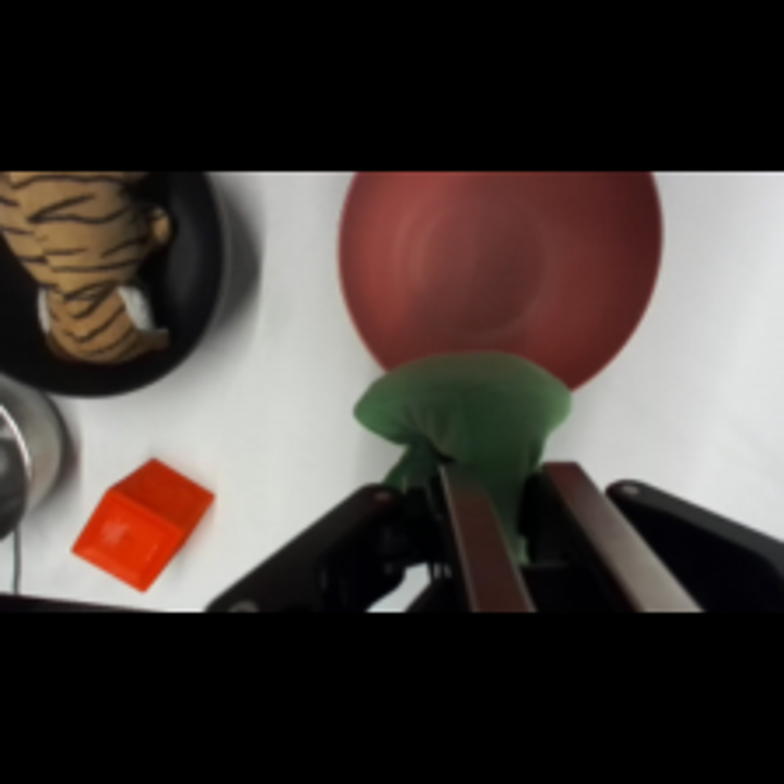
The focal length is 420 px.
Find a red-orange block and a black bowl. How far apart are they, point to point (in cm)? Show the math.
Red-orange block: pixel (138, 530), depth: about 28.1 cm
Black bowl: pixel (187, 285), depth: about 29.0 cm
Offset across the image: about 16.8 cm
Depth offset = 29.0 - 28.1 = 0.9 cm
Distance = sqrt(offset across the image^2 + depth offset^2) = sqrt(16.8^2 + 0.9^2) = 16.8 cm
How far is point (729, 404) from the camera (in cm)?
30.8
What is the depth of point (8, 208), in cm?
20.3
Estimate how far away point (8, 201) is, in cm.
20.1
